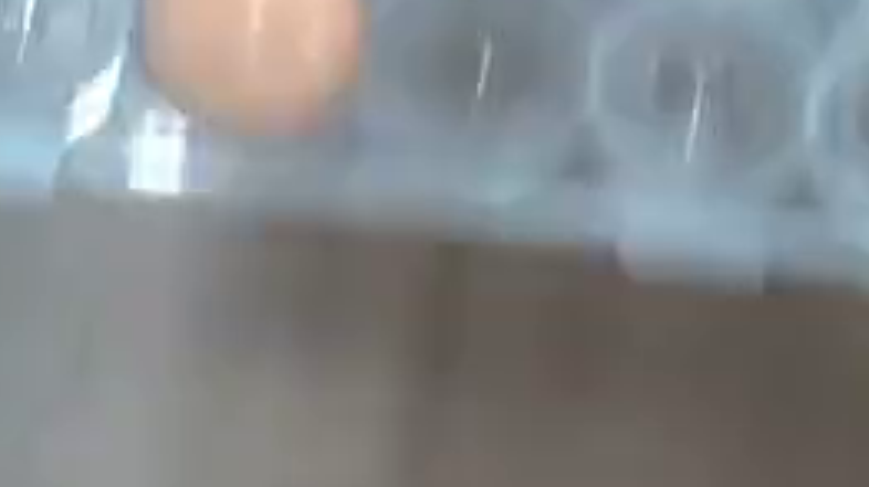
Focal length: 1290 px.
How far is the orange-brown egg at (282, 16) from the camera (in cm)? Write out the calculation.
Real size ~ 4.0 cm
Endpoints: (147, 16), (363, 16)
Size in the image = 363 - 147 = 216 px
Distance from the camera = focal length * real size / size in the image = 1290 * 4.0 / 216 = 23.9 cm
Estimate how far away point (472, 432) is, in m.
0.295
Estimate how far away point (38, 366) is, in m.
0.284
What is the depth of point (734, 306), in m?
0.297
